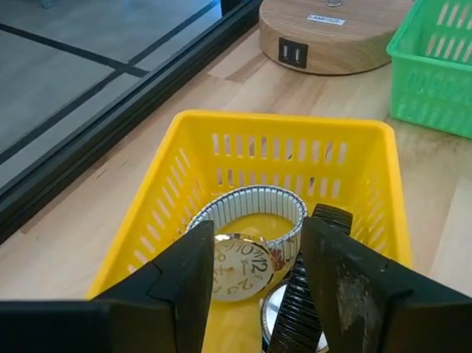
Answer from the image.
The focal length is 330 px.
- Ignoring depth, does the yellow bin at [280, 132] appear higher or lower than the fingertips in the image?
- higher
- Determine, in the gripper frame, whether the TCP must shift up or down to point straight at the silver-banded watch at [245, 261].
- down
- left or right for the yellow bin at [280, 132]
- right
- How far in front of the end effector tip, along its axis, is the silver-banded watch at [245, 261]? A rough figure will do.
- 3 cm
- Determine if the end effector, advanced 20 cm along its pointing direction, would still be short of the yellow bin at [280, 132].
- no
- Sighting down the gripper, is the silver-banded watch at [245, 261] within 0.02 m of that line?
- no
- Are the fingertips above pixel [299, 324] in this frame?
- yes
